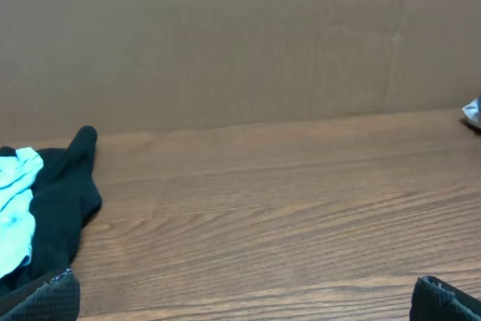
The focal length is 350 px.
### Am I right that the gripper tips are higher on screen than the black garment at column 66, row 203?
no

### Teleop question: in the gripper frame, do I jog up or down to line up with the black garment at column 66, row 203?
down

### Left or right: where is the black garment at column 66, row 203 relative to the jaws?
left

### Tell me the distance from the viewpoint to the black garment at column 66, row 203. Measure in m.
0.370

